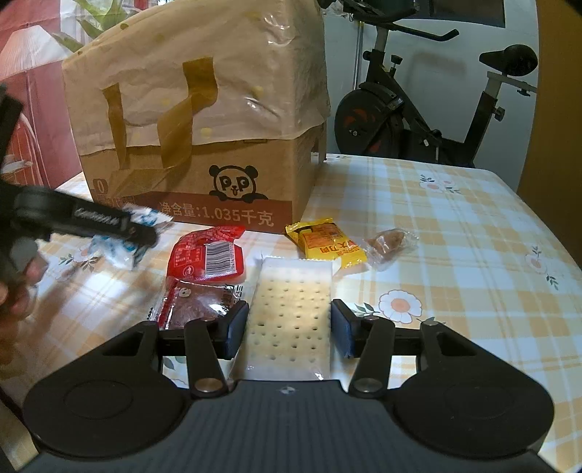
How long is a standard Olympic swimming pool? 50 metres
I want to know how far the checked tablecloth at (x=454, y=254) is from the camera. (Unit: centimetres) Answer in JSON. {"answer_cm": 20.3}
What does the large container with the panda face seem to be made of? Cardboard
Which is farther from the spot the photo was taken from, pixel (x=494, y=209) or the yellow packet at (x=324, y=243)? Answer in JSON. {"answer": "pixel (x=494, y=209)"}
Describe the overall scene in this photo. A black gripper holds a pale, rectangular wrapped item over a table with a checked, flower-patterned cloth, near several small red, yellow and clear packets. A large brown box with a panda face printed on it stands behind them, and a second dark gripper held by a hand reaches in from the left. An exercise bike is visible in the background.
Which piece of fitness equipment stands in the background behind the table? An exercise bike
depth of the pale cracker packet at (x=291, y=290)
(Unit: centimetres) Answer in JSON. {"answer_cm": 14.7}
